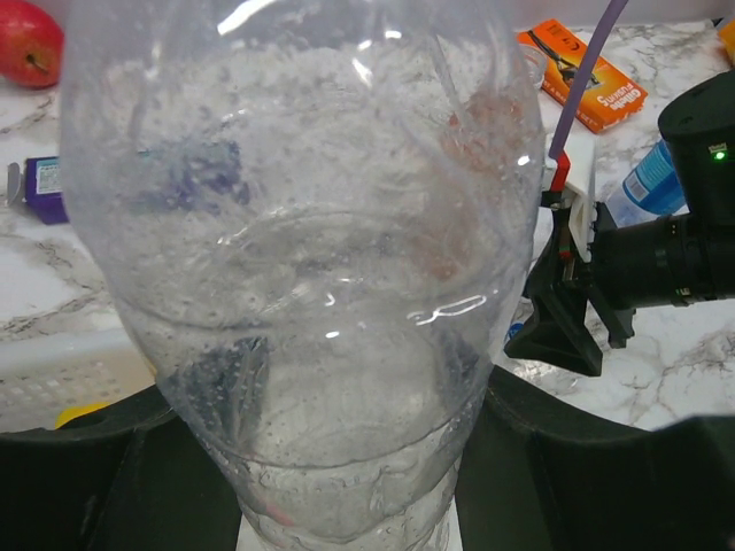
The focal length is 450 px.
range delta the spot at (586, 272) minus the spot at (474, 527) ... 19.0 cm.
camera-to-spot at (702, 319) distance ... 48.1 cm.
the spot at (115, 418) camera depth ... 7.7 cm.
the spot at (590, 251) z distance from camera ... 29.0 cm.
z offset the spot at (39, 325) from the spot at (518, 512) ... 31.3 cm.
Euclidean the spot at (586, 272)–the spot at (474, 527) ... 22.9 cm.
